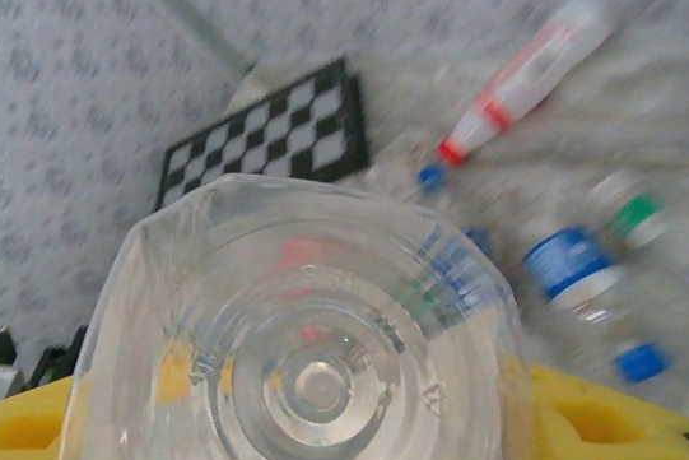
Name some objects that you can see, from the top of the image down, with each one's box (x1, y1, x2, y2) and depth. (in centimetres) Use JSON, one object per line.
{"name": "black and white checkerboard", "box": [157, 60, 368, 209], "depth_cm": 66.3}
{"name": "clear plastic bottle", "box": [414, 163, 494, 260], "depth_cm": 54.9}

